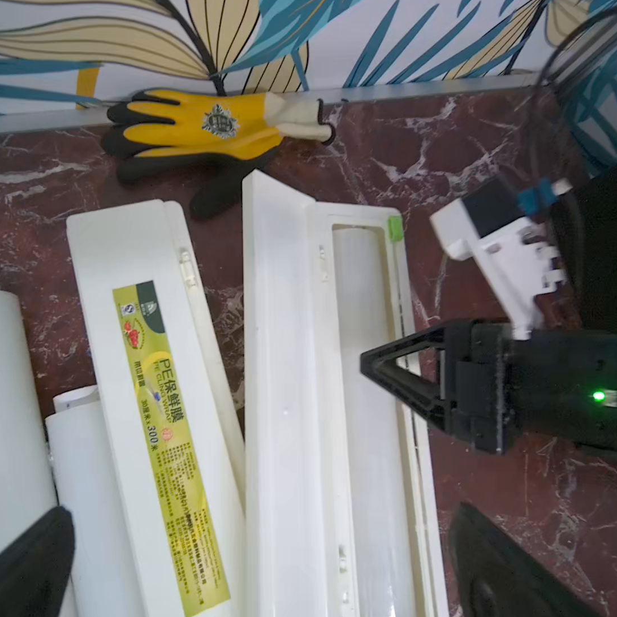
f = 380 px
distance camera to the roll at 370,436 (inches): 12.1
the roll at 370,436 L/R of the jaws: right
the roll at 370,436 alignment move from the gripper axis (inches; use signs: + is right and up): [3.5, -5.5]
